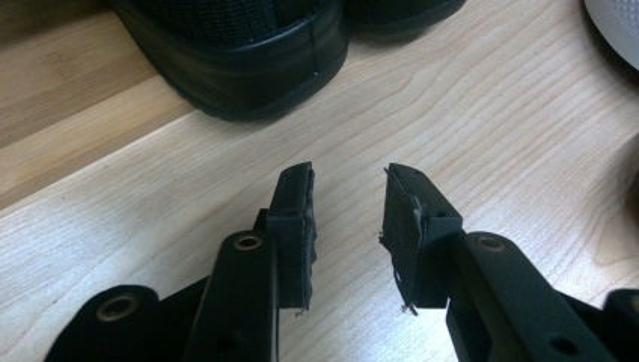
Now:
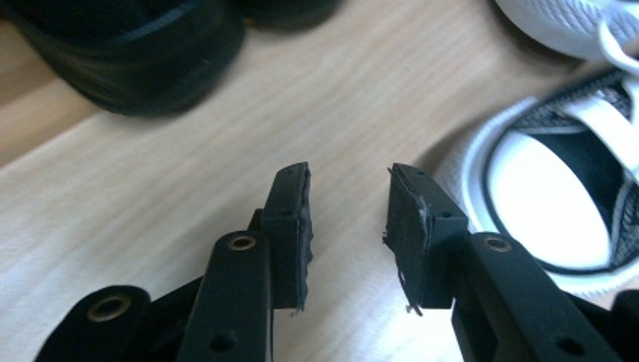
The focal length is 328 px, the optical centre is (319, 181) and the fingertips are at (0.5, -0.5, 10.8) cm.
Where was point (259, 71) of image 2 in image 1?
[350, 84]
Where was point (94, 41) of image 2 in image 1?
[218, 47]
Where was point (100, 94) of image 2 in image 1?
[205, 97]
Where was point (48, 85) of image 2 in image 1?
[146, 81]
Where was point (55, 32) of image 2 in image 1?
[182, 35]
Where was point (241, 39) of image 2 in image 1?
[346, 53]
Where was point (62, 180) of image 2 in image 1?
[152, 178]
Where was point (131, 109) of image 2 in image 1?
[231, 114]
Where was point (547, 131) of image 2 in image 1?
out of view
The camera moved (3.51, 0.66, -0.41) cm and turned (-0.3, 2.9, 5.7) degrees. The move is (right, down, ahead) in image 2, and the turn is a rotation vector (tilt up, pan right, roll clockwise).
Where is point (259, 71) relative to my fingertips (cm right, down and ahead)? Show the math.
Same point in image 1: (350, 84)
Lens distortion: small
Without the rotation = (350, 84) rotated by (0.3, -2.9, -5.7) degrees = (324, 81)
Disparity in x = 324 - 259 = 65 px
Pixels from centre = 324 - 319 = 5 px
Depth = (focal length · move right - pixels from centre · move ahead) / disparity = (328 · 3.51 - 5 · (-0.41)) / 65 = (1151.28 - (-2.05)) / 65 = 1153.33 / 65 = 17.7 cm
Right of the camera = (x - centre x) · depth / focal length = (259 - 319) · 17.7 / 328 = -3.2 cm
Down from the camera = (y - centre y) · depth / focal length = (71 - 181) · 17.7 / 328 = -5.9 cm
From the fingertips = (right, down, depth) - fingertips = (-3.2, -5.9, 17.7) - (0.5, -0.5, 10.8) = (-3.7, -5.4, 6.9) cm
Between the fingers? no
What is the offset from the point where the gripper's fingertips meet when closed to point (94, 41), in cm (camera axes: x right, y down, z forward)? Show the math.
Same point in image 1: (218, 47)
Lens distortion: small
Without the rotation = (218, 47) rotated by (0.3, -2.9, -5.7) degrees = (186, 54)
Disparity in x = 186 - 94 = 92 px
Pixels from centre = 186 - 319 = -133 px
Depth = (focal length · move right - pixels from centre · move ahead) / disparity = (328 · 3.51 - (-133) · (-0.41)) / 92 = (1151.28 - 54.53) / 92 = 1096.75 / 92 = 11.9 cm
Right of the camera = (x - centre x) · depth / focal length = (94 - 319) · 11.9 / 328 = -8.2 cm
Down from the camera = (y - centre y) · depth / focal length = (41 - 181) · 11.9 / 328 = -5.1 cm
From the fingertips = (right, down, depth) - fingertips = (-8.2, -5.1, 11.9) - (0.5, -0.5, 10.8) = (-8.7, -4.6, 1.1) cm
Between the fingers? no
